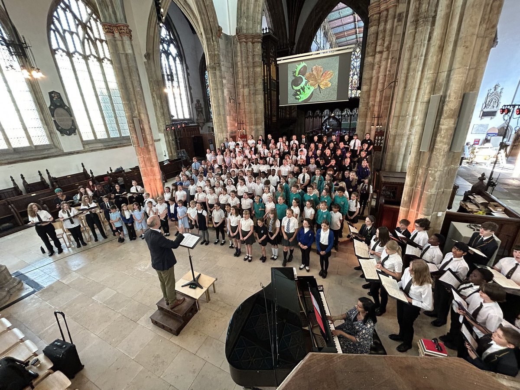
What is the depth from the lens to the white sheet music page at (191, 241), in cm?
392.8
